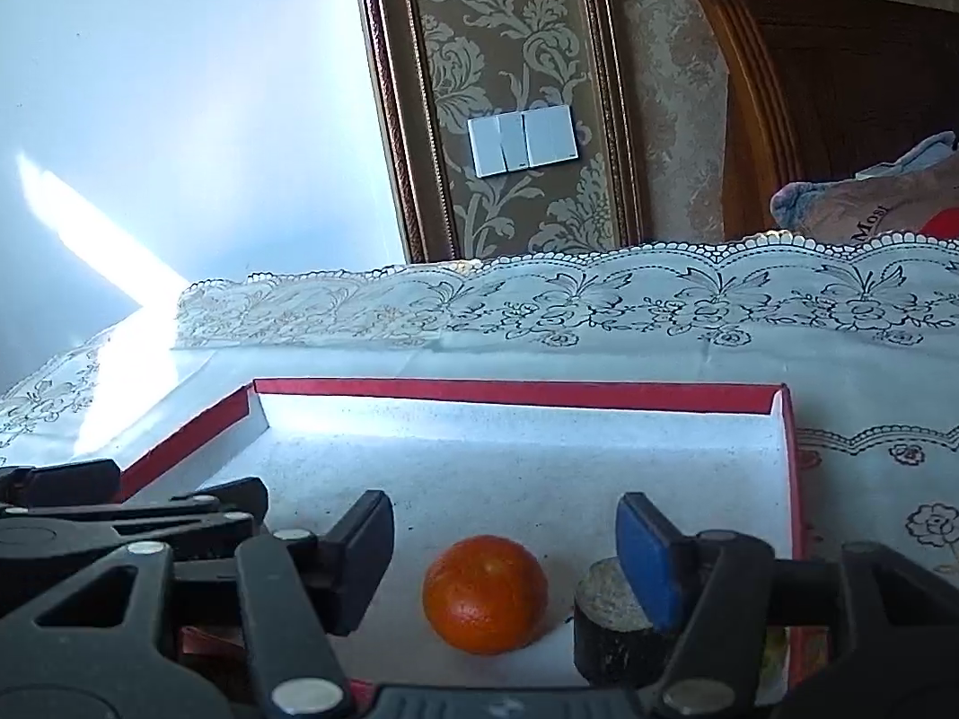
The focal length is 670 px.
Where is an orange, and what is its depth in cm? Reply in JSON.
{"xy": [486, 593], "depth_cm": 21.0}
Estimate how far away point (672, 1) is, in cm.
110.3
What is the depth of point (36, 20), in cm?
72.1
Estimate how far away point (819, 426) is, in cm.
31.5
